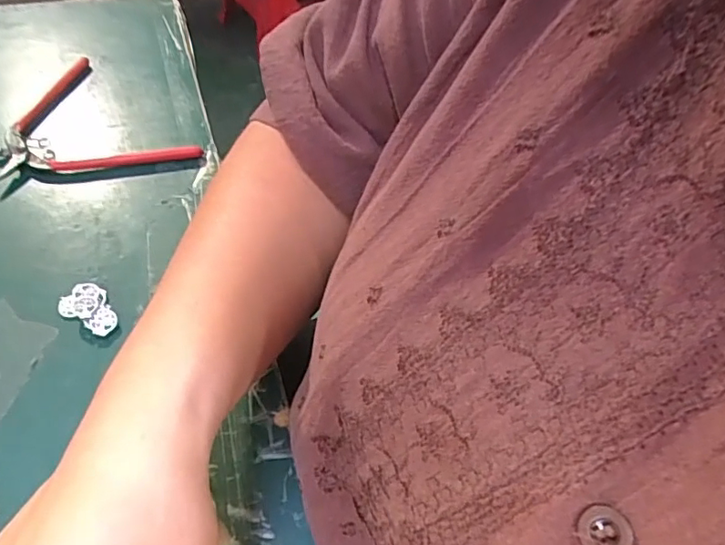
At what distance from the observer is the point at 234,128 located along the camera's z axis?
168.3 cm

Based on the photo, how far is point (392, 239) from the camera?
19.8cm

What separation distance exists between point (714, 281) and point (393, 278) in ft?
0.29

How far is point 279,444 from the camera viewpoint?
28.1cm

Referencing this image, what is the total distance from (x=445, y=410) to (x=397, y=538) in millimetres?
50

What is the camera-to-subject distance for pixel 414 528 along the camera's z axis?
0.570 feet

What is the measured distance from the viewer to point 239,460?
0.27 m

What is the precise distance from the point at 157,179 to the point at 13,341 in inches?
5.72

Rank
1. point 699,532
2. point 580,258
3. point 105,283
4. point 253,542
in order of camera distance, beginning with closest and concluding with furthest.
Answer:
1. point 699,532
2. point 580,258
3. point 253,542
4. point 105,283

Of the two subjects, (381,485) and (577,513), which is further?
(381,485)

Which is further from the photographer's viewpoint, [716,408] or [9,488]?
[9,488]

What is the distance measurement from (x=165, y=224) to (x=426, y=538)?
271 millimetres

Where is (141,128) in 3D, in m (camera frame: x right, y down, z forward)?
(-0.169, -0.110, 0.422)

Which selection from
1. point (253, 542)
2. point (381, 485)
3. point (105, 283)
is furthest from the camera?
point (105, 283)

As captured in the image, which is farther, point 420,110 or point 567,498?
point 420,110

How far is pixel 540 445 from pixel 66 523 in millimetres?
133

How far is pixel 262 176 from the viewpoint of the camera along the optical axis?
0.26 meters

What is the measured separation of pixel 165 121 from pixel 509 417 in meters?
0.37

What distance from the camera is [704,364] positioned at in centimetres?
14.1

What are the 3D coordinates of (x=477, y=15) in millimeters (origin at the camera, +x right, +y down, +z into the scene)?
(39, -88, 197)

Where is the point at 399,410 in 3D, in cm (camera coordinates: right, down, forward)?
(1.2, 4.5, 18.1)

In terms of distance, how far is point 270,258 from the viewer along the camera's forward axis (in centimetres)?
23.5

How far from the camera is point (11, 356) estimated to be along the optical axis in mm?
291
